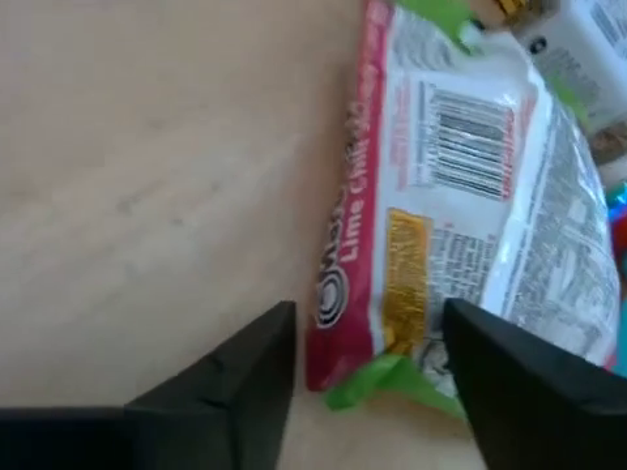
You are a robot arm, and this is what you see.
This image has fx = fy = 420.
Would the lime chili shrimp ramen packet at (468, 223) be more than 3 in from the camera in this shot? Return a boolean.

true

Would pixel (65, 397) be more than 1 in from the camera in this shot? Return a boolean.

true

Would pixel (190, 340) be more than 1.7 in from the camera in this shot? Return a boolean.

true

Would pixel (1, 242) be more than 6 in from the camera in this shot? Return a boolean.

false

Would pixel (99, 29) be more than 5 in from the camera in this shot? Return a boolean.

false

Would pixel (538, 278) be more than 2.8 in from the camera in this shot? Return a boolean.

true

